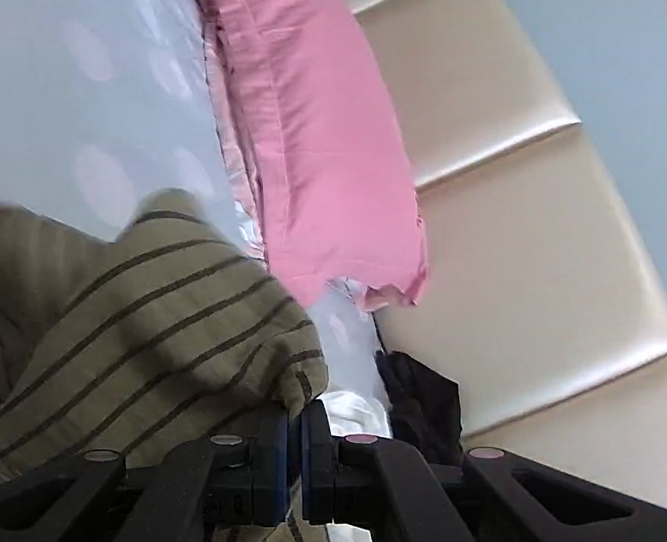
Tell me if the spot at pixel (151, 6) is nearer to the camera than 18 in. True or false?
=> false
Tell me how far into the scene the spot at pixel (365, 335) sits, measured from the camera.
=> approx. 37.1 in
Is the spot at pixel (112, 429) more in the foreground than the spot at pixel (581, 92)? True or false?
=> true
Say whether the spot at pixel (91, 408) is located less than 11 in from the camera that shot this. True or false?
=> true
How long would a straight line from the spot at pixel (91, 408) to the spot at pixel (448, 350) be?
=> approx. 35.2 in
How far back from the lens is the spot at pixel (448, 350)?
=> approx. 39.1 in
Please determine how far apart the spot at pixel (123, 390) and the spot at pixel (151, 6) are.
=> approx. 25.4 in
